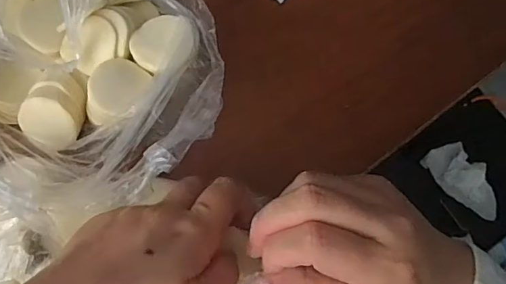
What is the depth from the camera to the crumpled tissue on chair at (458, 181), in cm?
72.5
